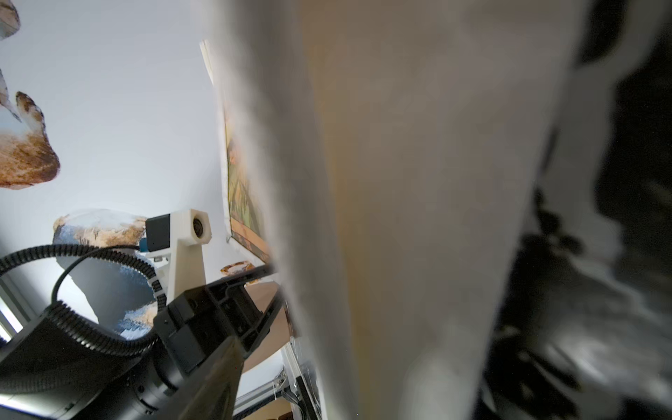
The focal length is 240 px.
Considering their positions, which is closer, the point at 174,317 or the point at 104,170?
the point at 174,317

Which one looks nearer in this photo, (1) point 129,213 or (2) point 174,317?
(2) point 174,317

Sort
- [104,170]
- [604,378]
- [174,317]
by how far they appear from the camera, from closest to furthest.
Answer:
[604,378]
[174,317]
[104,170]

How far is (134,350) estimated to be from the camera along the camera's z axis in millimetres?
185

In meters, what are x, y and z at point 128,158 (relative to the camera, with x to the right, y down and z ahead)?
(-0.330, -0.086, 0.392)

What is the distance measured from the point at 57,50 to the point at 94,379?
400mm

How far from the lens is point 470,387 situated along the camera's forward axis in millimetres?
69

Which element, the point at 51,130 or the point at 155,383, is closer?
the point at 155,383

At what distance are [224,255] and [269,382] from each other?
0.40 meters

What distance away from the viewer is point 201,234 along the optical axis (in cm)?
21.9

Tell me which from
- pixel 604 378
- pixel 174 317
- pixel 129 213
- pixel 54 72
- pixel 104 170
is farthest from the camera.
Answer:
pixel 129 213

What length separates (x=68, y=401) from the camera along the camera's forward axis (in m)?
0.15

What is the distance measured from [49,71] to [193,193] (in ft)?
0.76

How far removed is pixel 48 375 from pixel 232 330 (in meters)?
0.11

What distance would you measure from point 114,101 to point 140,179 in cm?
11.6

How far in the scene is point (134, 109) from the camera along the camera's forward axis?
0.38 metres

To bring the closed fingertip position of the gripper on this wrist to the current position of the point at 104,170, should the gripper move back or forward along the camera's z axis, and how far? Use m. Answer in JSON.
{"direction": "forward", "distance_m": 0.287}

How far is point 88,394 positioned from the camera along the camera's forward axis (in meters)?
0.16

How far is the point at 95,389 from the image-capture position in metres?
0.17

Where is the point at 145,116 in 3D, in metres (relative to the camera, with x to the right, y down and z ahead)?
(-0.296, -0.148, 0.384)

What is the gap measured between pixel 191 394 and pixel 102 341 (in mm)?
176

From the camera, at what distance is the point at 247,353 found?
0.587ft

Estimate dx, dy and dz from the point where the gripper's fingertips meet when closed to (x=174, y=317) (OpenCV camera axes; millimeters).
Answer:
(-104, 16, 64)

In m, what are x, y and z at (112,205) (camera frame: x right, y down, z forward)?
(-0.369, -0.013, 0.406)

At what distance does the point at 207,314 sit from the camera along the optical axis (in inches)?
6.83

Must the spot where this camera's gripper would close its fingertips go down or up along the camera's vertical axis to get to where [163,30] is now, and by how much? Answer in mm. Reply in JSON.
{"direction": "up", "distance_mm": 311}

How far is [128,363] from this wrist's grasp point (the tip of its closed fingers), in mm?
190
